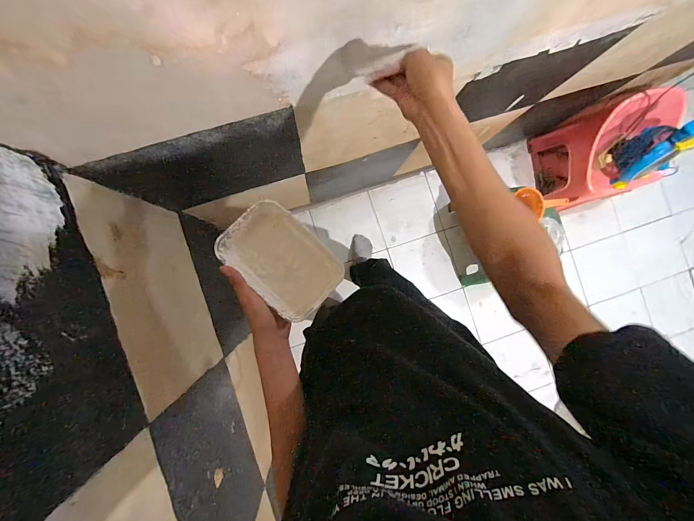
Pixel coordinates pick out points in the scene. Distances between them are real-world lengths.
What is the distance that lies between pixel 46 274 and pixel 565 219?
2061 millimetres

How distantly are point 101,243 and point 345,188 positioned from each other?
3.508ft

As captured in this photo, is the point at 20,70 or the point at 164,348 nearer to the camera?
the point at 20,70

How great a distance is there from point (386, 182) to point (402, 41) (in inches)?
39.83

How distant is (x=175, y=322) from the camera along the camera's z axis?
711 millimetres

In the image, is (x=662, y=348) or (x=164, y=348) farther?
(x=164, y=348)

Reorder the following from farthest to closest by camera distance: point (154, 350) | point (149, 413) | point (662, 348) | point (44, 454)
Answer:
point (154, 350) > point (149, 413) > point (44, 454) > point (662, 348)

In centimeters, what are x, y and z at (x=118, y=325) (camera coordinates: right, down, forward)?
(-38.8, 11.1, 52.2)

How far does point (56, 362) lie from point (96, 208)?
29.9 centimetres

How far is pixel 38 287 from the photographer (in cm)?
40.8

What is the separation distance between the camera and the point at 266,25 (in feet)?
1.213

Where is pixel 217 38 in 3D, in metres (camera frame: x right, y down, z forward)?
(-0.153, -0.264, 0.365)

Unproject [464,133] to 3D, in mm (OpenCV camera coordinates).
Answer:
(139, -149, 360)

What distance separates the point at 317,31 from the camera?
1.324 feet

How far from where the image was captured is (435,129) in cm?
37.2

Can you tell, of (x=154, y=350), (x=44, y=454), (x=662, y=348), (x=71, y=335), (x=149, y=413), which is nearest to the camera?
(x=662, y=348)

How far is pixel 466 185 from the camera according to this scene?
375mm

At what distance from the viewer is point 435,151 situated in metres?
0.381

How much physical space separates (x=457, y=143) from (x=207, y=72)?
0.338 metres

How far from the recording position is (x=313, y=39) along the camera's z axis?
415 millimetres

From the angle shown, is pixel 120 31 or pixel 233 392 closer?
pixel 120 31

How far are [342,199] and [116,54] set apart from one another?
3.904ft

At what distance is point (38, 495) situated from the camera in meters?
0.332
